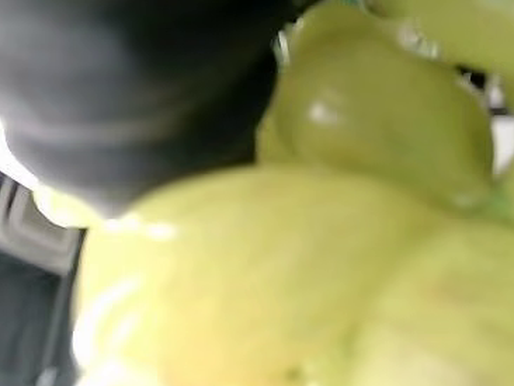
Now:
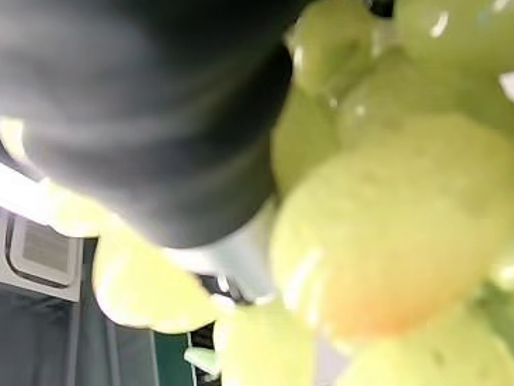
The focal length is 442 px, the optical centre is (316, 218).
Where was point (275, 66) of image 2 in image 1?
on the gripper
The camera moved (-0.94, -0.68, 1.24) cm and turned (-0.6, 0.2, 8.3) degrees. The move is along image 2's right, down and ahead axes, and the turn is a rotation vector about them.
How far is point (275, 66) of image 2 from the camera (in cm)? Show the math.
Same point in image 1: it moves with the camera, so can't triangulate
Estimated depth ~ 6.2 cm
